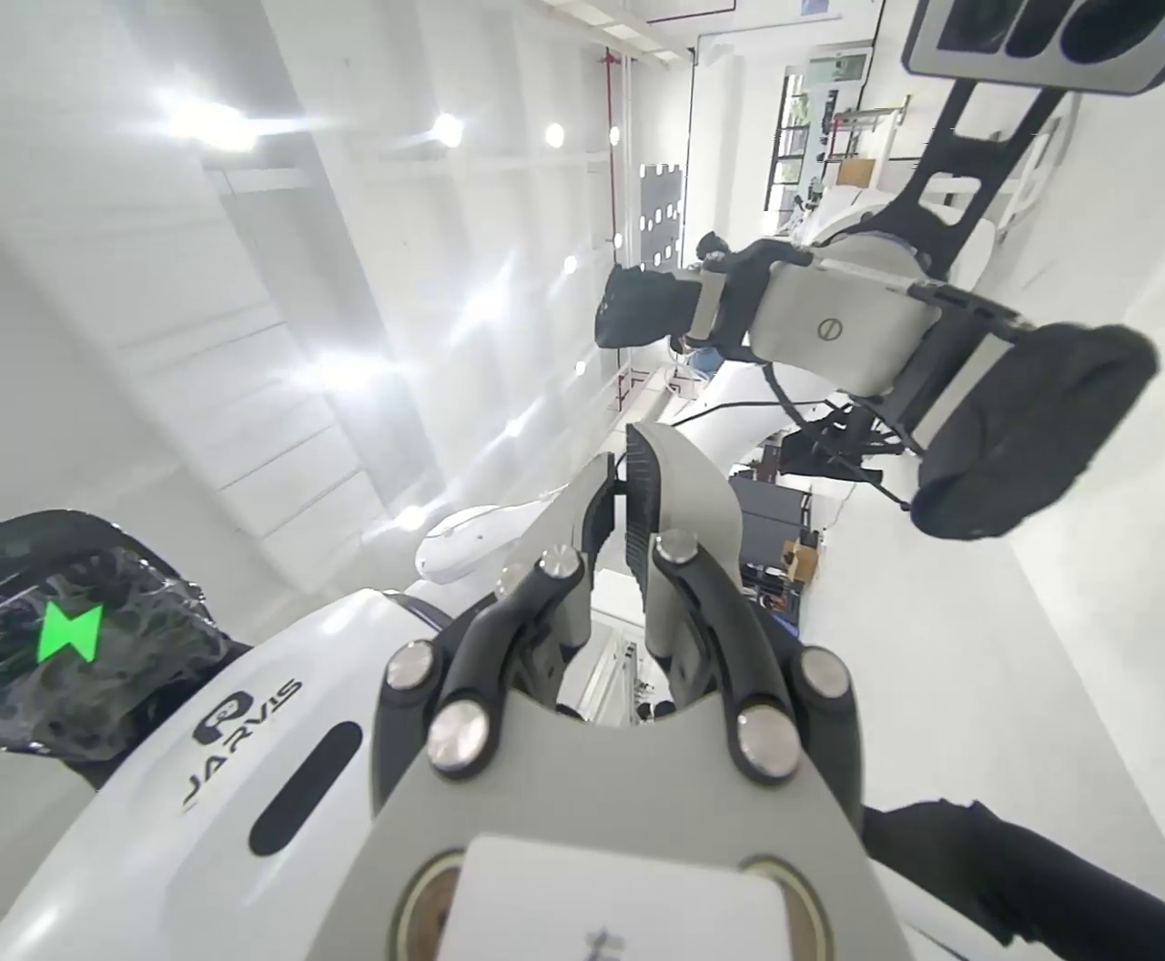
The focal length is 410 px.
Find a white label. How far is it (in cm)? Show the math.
Pixel: (528, 899)
Opposite edges: (454, 898), (783, 898)
Span in pixels = 783 - 454 = 329 px
True span: about 3.9 cm
Distance = focal length * true span / span in pixels = 410 * 3.9 / 329 = 4.9 cm
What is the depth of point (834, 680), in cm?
6.6
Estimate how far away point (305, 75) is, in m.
3.263
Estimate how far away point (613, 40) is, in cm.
566.8
